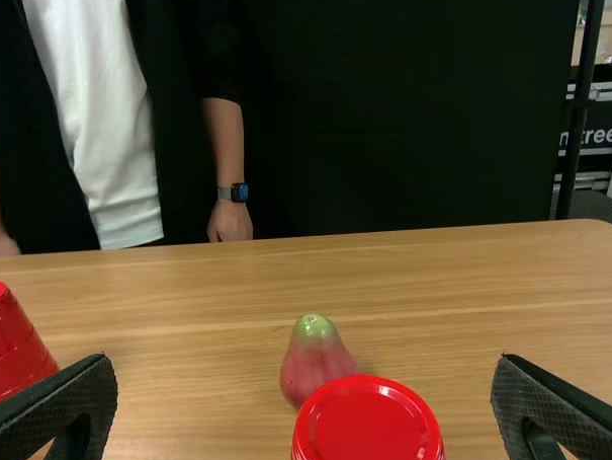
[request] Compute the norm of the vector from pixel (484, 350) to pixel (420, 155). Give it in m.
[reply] 0.468 m
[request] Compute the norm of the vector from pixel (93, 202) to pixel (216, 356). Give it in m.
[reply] 0.435 m
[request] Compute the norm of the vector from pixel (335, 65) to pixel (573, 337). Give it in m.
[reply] 0.556 m
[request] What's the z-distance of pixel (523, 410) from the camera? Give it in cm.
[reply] 8.1 cm
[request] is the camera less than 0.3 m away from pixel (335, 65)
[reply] no
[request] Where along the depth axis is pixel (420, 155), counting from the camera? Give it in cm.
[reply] 75.6 cm
